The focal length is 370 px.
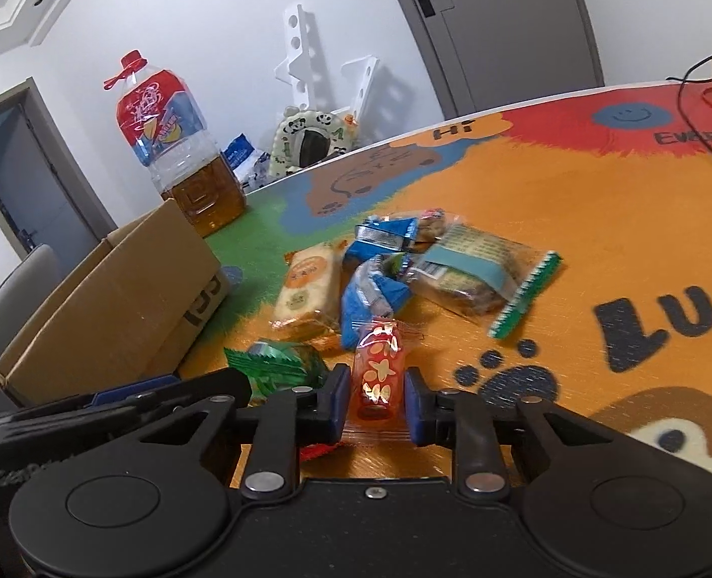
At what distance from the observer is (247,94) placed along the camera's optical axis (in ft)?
5.84

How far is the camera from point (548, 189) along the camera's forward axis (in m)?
0.24

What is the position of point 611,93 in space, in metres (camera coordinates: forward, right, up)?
(0.339, 0.313, 0.243)

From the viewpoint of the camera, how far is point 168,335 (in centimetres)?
25.3

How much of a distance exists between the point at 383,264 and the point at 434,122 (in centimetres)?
177.3

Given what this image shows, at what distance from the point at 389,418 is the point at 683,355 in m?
0.13

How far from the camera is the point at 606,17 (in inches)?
38.75

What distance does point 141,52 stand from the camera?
1647 mm

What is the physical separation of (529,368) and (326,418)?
100 mm

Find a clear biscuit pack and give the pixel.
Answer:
(471, 269)

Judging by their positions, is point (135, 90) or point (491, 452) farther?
point (135, 90)

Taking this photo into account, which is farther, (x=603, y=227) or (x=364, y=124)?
(x=364, y=124)

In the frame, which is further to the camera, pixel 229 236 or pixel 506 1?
pixel 506 1

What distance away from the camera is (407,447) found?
0.14m

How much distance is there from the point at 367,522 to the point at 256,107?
212.0cm

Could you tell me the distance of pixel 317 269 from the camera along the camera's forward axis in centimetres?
24.1

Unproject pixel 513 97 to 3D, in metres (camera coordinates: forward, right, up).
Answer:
(1.546, 0.761, 0.938)

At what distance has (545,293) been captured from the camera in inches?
6.93
